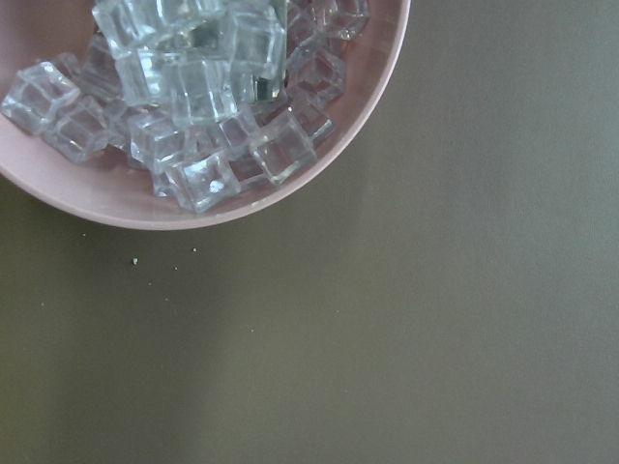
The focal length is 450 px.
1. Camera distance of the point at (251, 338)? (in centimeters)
28.0 cm
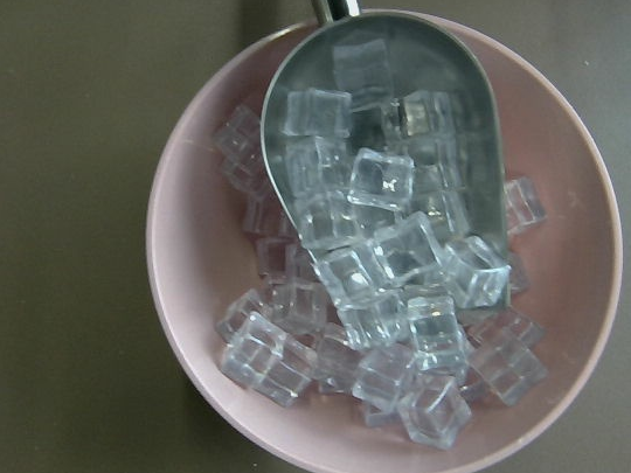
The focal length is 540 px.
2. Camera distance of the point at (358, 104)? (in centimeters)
24.3 cm
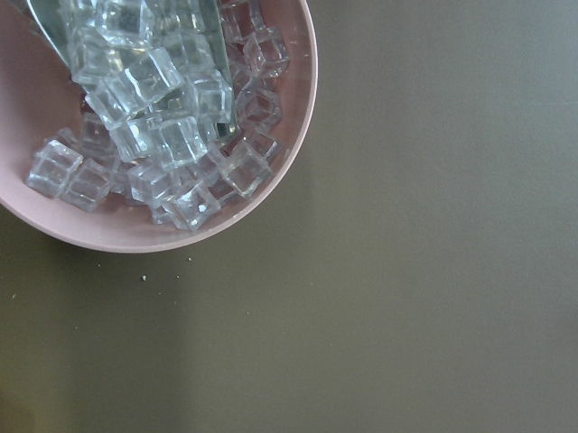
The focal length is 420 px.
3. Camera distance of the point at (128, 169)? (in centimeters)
24.9 cm
